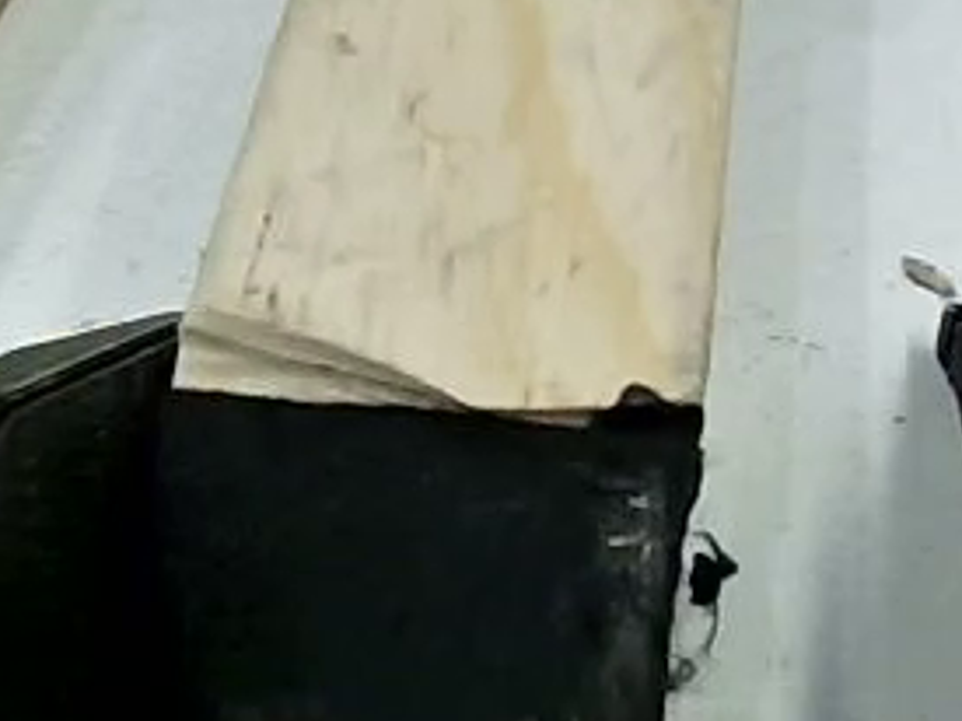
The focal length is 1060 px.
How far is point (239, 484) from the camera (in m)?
0.08
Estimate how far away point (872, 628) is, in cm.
9.3
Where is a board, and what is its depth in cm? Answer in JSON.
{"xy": [432, 421], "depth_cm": 8.2}
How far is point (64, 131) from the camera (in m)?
0.12
